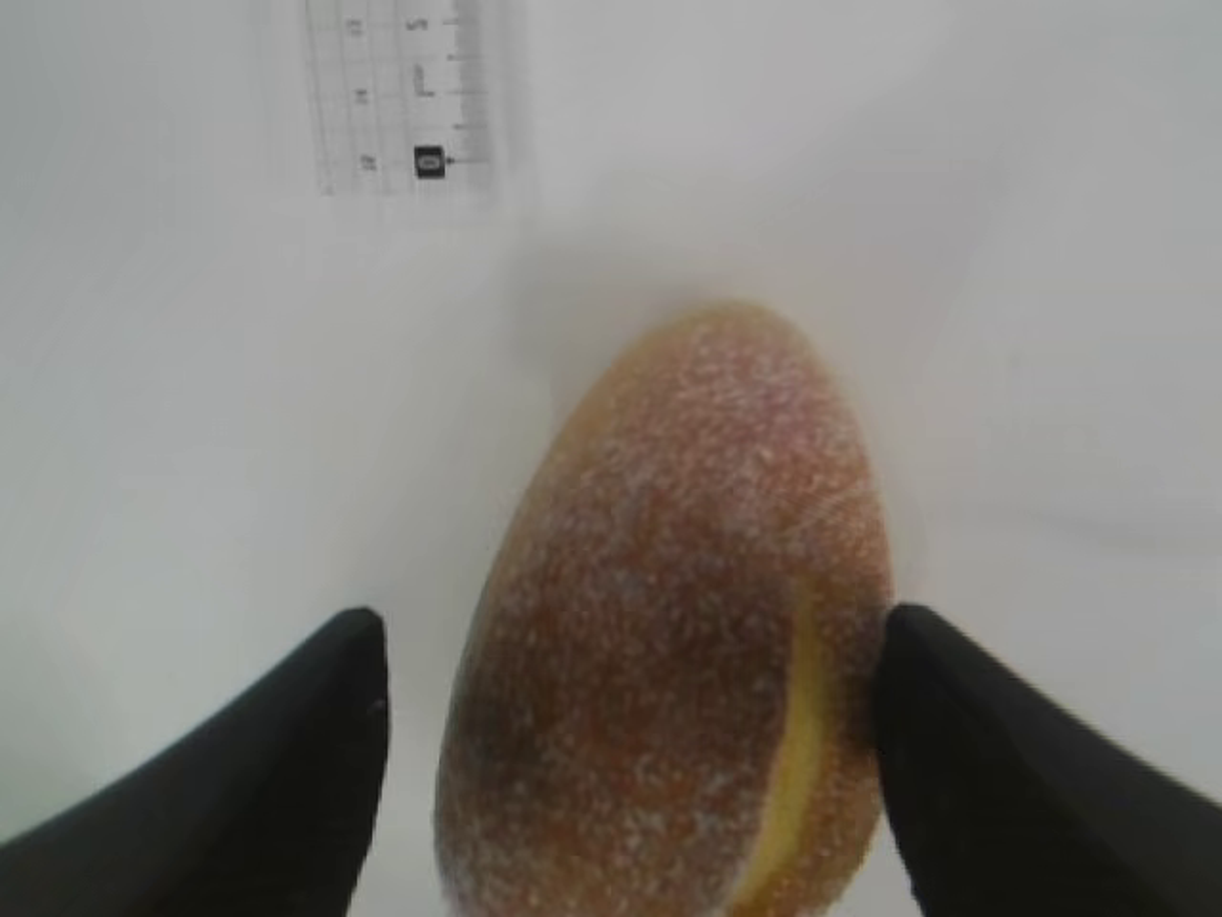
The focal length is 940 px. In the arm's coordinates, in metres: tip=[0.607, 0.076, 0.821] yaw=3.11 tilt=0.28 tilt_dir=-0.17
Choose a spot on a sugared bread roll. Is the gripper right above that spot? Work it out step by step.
Sugared bread roll: pixel (671, 631)
Spot straight below the gripper: (630, 674)
Gap right in the image ≈ 0.007 m
Gap up in the image ≈ 0.011 m
Image right, in the arm's axes = (cos(yaw), sin(yaw)) = (cos(3.11), sin(3.11)) = (-1.000, 0.032)
Image up, in the arm's axes = (-sin(yaw), cos(yaw)) = (-0.032, -1.000)
Move = gap right × image right + gap up × image up = 0.007 × (-1.000, 0.032) + 0.011 × (-0.032, -1.000) = (-0.007, -0.011) m
Goal = tip + move = (0.607, 0.076) + (-0.007, -0.011) = (0.600, 0.065) m
Distance to move = √((-0.007)² + (-0.011)²) = 0.013 m
Lined up (within 0.02 m)? 0.013 < 0.02, so yes
